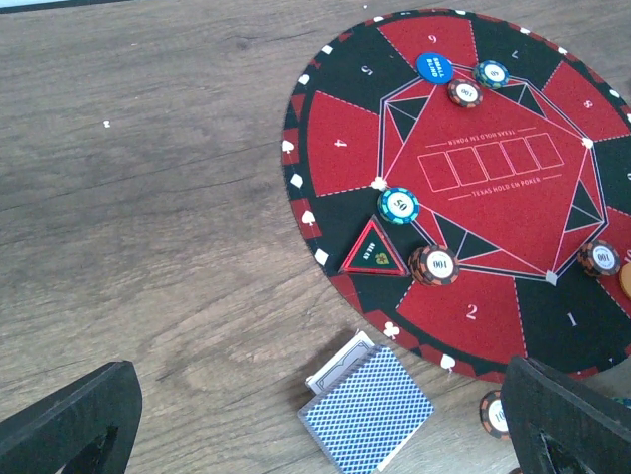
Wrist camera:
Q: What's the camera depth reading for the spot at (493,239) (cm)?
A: 41.5
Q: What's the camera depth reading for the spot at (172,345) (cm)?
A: 33.0
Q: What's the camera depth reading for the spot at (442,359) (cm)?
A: 36.0
